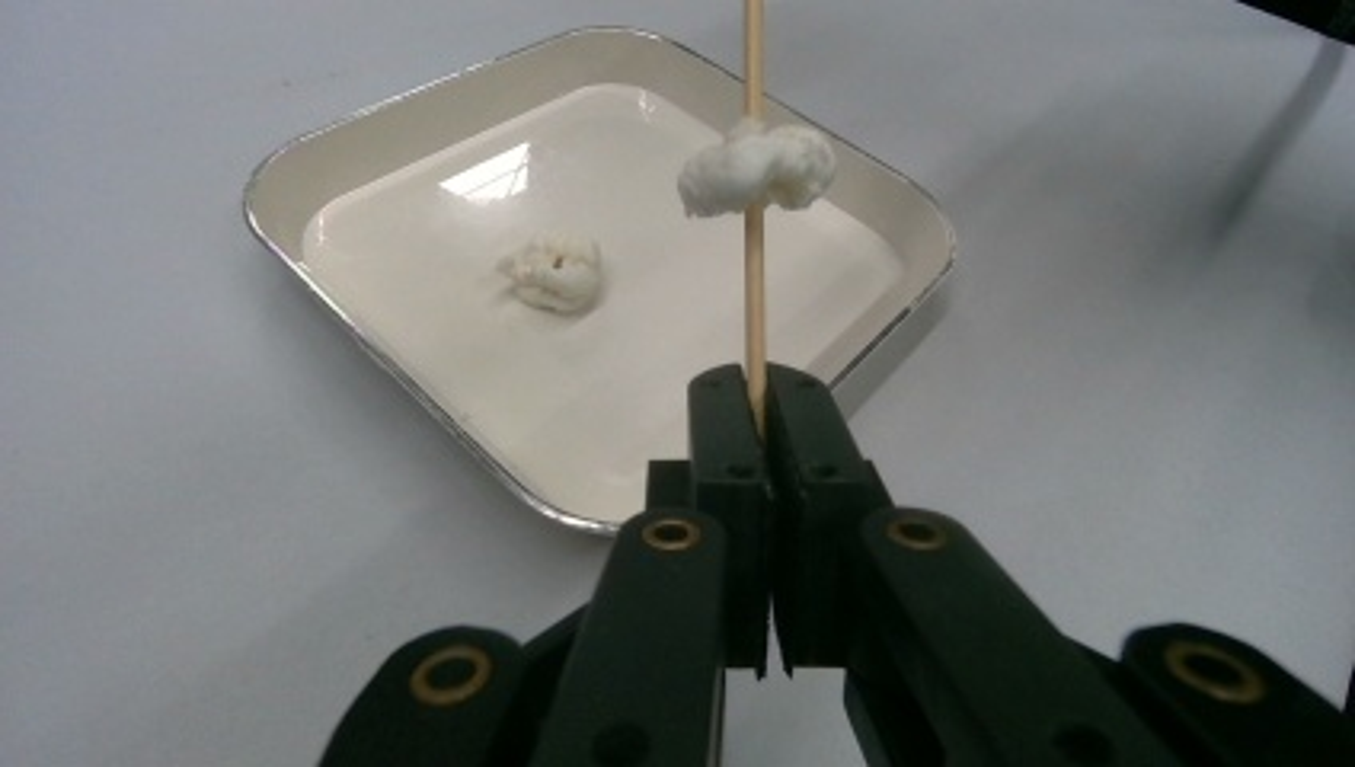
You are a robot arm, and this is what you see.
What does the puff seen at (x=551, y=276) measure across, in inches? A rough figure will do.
roughly 1 inch

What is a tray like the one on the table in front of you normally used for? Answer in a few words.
Holding or carrying small items

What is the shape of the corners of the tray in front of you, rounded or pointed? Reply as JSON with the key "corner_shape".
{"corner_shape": "rounded"}

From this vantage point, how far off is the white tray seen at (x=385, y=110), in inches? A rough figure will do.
roughly 8 inches

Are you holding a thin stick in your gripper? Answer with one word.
Yes

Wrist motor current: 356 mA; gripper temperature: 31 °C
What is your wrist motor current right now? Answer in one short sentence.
My wrist motor current is 356 mA.

